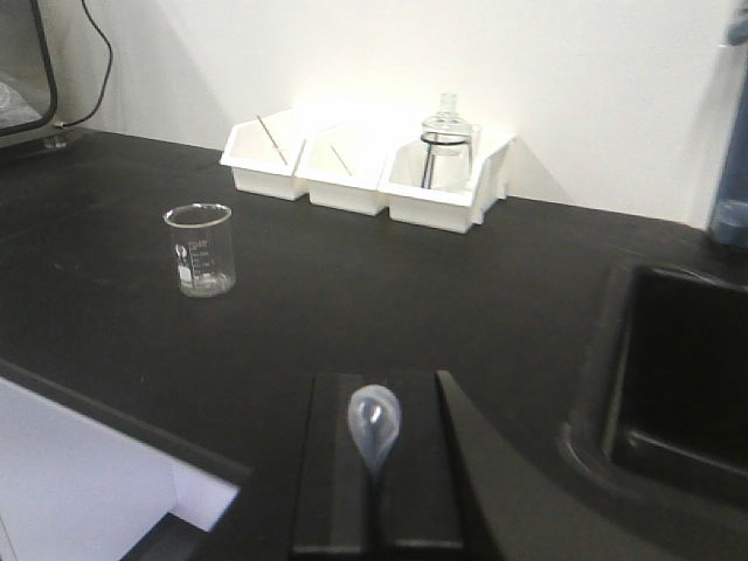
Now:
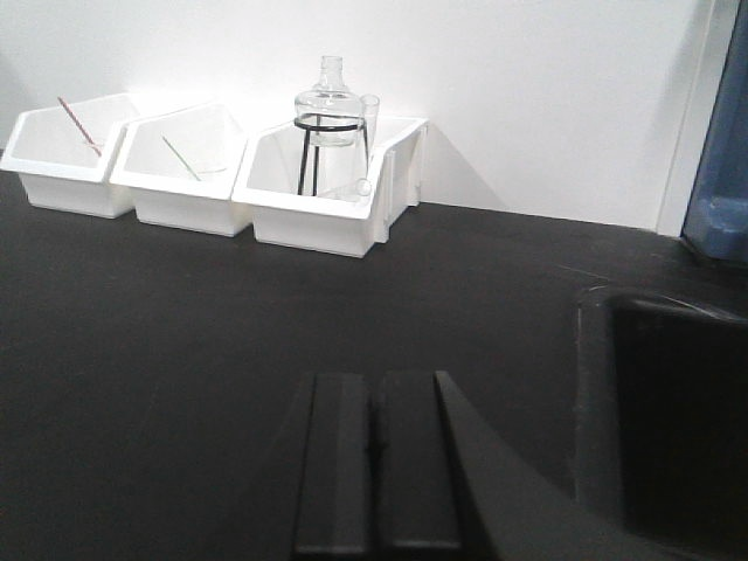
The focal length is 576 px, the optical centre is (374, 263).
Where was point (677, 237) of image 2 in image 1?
[702, 229]
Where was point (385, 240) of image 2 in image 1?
[480, 222]
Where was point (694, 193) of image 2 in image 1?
[715, 197]
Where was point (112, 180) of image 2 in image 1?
[297, 174]
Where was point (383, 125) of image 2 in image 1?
[483, 140]
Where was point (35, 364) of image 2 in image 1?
[276, 282]
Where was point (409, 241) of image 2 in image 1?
[498, 223]
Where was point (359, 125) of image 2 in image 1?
[466, 141]
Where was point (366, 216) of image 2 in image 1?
[468, 205]
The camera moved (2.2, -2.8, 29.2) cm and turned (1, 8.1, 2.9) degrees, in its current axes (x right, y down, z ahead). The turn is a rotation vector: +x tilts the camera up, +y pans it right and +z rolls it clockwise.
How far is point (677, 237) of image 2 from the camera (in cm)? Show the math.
Match in image 1: (702, 229)
Lens distortion: small
With the camera's turn undone = (702, 229) rotated by (-1, -8.1, -2.9) degrees = (600, 228)
Parallax in x = 600 - 677 = -77 px
Pixels from centre = 600 - 374 = 226 px
Depth = (focal length * move right - pixels from centre * move ahead) / parallax = (576 * 2.2 - 226 * 29.2) / (-77) = (1267.2 - 6599.2) / (-77) = -5332 / (-77) = 69.2 cm
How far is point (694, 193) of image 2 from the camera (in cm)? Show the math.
Match in image 1: (715, 197)
Lens distortion: small
With the camera's turn undone = (715, 197) rotated by (-1, -8.1, -2.9) degrees = (609, 197)
Parallax in x = 609 - 694 = -85 px
Pixels from centre = 609 - 374 = 235 px
Depth = (focal length * move right - pixels from centre * move ahead) / parallax = (576 * 2.2 - 235 * 29.2) / (-85) = (1267.2 - 6862) / (-85) = -5594.8 / (-85) = 65.8 cm
